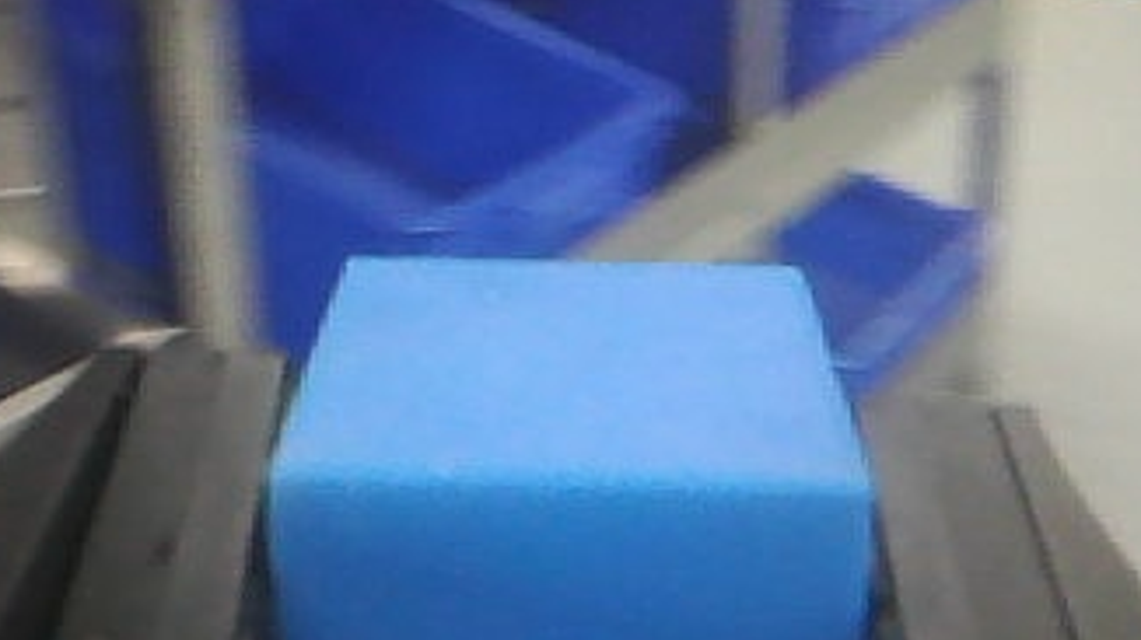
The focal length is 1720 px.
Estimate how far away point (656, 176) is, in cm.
135.1
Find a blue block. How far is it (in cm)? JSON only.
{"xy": [572, 487], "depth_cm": 9.5}
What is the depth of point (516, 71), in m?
1.320
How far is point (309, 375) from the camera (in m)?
0.107
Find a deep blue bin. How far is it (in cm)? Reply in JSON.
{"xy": [890, 260], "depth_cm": 197.1}
